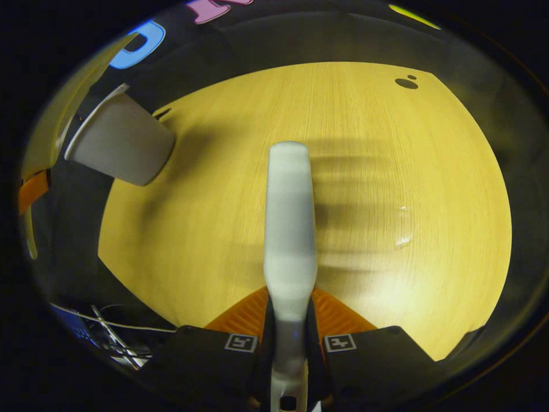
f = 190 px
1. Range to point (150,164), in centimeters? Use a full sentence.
The camera sees point (150,164) at a depth of 32.4 cm.
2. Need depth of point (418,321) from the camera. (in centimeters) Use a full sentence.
Looking through the camera, point (418,321) is about 12.5 cm away.
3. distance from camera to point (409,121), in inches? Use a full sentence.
Point (409,121) is at a depth of 7.5 in.
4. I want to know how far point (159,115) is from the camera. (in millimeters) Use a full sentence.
In this image, the depth of point (159,115) is roughly 464 mm.
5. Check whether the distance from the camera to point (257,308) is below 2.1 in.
no
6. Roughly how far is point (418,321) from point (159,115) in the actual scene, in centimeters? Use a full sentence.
The distance separating point (418,321) and point (159,115) is roughly 84.9 cm.
